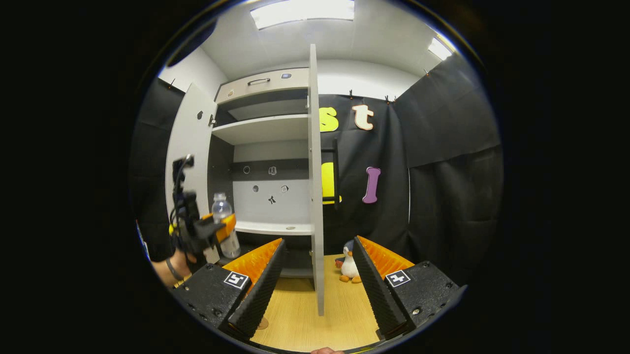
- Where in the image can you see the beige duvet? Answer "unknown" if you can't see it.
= unknown
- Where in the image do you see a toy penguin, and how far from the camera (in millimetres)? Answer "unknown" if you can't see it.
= (349, 262), 552 mm
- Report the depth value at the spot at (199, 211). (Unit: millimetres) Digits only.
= 462
